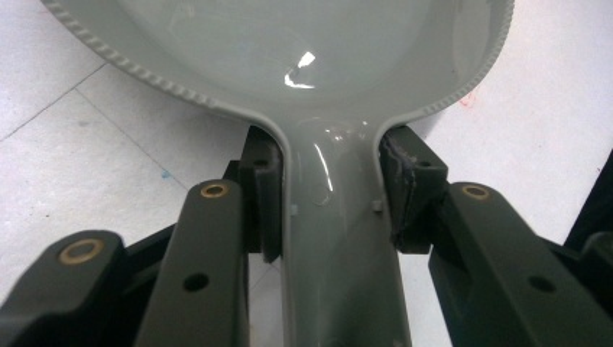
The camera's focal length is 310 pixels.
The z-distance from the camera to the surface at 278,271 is 11.7cm.
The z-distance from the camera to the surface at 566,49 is 17.9cm.
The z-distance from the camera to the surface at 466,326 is 6.5cm.
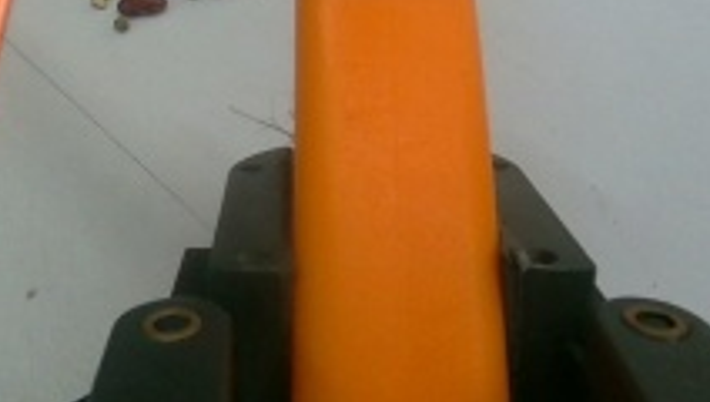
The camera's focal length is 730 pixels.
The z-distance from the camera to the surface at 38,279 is 19.8cm.
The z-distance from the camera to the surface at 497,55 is 24.3cm.
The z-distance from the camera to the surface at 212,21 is 24.0cm.
